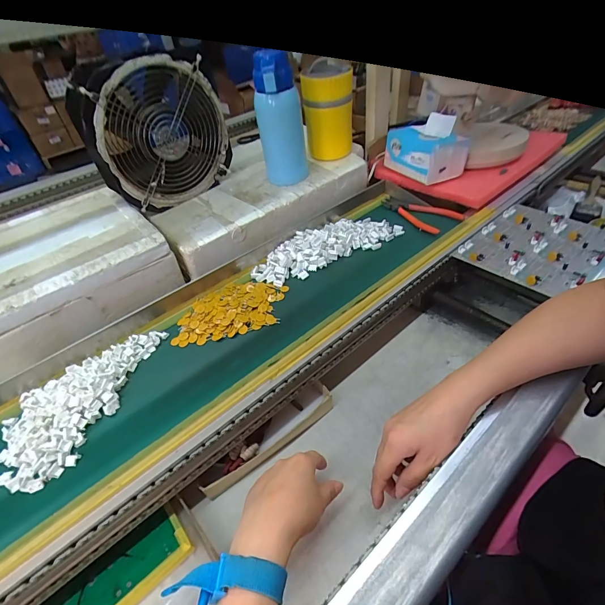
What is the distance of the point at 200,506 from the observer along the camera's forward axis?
1.358 ft

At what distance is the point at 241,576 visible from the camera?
0.23m

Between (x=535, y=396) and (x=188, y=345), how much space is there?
1.332ft

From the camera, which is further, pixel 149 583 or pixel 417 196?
pixel 417 196

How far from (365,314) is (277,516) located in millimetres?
277

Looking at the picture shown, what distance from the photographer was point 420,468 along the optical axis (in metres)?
0.34

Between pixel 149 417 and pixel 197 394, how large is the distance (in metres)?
0.06

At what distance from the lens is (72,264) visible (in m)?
0.49

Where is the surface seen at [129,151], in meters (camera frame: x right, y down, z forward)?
(-0.273, -0.238, 0.545)

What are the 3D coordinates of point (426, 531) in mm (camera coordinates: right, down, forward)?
(101, 186, 282)

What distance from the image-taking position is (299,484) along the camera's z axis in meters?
0.30

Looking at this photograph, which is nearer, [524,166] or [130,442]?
[130,442]

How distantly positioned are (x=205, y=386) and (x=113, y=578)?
20.4 cm

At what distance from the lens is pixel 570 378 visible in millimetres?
361

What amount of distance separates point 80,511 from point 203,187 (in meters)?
0.53

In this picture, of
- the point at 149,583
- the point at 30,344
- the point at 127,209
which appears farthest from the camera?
the point at 127,209

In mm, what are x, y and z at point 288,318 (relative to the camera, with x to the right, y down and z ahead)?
(-20, 22, 475)

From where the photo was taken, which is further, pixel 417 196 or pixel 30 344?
pixel 417 196

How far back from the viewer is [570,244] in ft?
1.74

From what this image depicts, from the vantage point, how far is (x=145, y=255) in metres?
0.51

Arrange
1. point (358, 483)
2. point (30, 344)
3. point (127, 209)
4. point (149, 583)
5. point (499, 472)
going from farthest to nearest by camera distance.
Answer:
point (127, 209), point (30, 344), point (358, 483), point (149, 583), point (499, 472)

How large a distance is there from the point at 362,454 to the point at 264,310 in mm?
228

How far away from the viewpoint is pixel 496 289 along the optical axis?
59.1 centimetres
